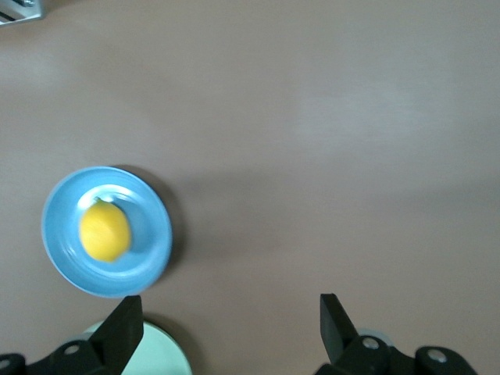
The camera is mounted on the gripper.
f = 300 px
- If the robot shifts sideways to the camera's right, does it go away from or toward the lemon?
[A] away from
[B] toward
- A
- If the gripper is at the image centre, which way, left or right, must it move in the image to reach the blue plate at (148, 266)?
[A] left
[B] right
- A
